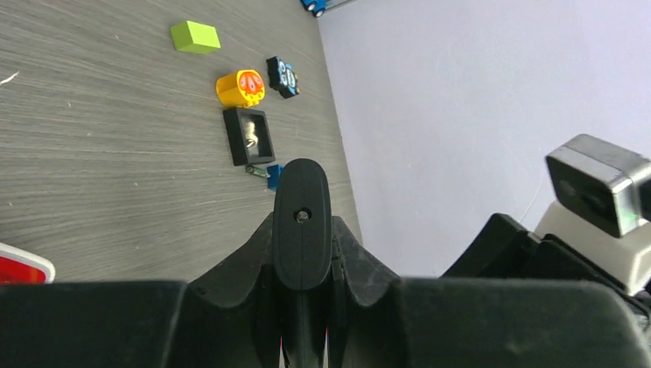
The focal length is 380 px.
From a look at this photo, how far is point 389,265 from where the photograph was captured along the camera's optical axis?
0.843 metres

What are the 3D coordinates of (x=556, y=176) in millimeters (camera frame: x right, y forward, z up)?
(126, 210, 4)

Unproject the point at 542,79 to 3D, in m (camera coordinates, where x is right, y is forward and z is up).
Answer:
(0.417, 0.739, 0.203)

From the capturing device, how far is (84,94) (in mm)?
282

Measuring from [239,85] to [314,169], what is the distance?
36.5 centimetres

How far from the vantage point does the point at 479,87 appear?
2.550ft

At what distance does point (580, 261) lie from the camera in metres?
0.200

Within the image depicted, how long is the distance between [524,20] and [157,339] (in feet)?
2.911

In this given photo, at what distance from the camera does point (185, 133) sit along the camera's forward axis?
379 mm

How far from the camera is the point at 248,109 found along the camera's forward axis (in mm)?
471

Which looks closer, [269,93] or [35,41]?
[35,41]

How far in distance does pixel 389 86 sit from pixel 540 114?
0.989 ft

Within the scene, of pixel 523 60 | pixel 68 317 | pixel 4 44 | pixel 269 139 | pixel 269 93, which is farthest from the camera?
pixel 523 60

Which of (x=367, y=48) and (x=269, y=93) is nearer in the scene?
(x=269, y=93)

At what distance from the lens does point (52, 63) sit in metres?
0.262

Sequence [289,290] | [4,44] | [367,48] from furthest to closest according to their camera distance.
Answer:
[367,48] → [4,44] → [289,290]

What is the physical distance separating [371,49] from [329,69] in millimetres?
106

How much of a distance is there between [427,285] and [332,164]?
73.7 cm

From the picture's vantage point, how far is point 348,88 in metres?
0.870

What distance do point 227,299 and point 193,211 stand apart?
0.321 meters

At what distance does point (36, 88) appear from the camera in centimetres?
24.8

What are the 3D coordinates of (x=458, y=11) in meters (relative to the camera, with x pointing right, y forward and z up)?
(0.277, 0.788, 0.360)

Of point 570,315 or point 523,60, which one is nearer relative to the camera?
point 570,315
